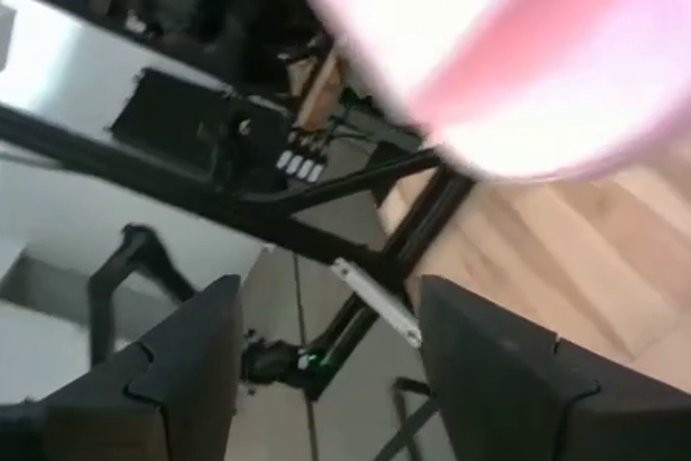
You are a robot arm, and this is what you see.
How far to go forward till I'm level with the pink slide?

about 0.078 m

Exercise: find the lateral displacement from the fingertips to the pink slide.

0.073 m to the right

